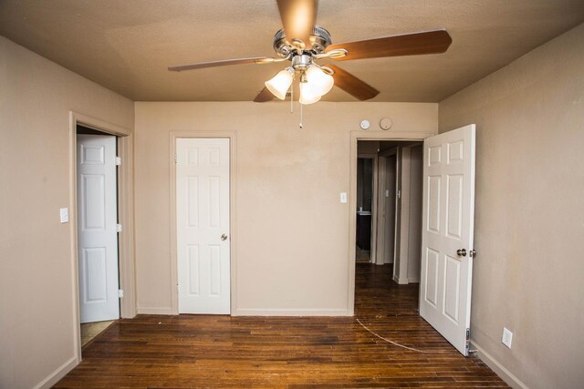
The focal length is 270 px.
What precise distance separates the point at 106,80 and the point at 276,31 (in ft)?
5.74

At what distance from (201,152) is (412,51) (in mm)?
2472

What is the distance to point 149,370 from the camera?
87.0 inches

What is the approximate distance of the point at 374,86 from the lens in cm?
256

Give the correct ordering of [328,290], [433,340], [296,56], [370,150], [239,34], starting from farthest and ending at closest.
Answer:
[370,150] → [328,290] → [433,340] → [239,34] → [296,56]

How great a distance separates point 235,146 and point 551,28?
8.69 ft

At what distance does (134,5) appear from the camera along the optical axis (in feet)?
4.65

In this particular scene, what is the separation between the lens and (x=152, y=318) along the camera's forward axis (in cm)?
307

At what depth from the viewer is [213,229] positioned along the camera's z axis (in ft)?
10.3

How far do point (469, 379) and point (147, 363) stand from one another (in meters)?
2.59

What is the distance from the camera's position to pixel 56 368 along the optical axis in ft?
6.84

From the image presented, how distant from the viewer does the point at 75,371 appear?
221 centimetres

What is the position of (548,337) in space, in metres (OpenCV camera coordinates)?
(1.66, 0.92, 1.77)

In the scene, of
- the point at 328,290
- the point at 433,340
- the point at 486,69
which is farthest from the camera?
the point at 328,290

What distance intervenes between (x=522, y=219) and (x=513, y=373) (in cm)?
115

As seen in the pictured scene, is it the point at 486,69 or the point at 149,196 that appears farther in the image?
the point at 149,196

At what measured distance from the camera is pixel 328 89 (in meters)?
1.31

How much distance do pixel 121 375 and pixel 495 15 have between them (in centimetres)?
348

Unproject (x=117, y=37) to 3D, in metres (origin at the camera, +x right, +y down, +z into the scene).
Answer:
(-1.10, -0.99, 1.72)

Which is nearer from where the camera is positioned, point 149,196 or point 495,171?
point 495,171

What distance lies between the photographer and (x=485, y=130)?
2.35m

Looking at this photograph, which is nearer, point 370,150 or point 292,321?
point 292,321

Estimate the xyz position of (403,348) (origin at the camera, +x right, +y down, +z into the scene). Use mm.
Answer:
(1027, 1416, 2518)
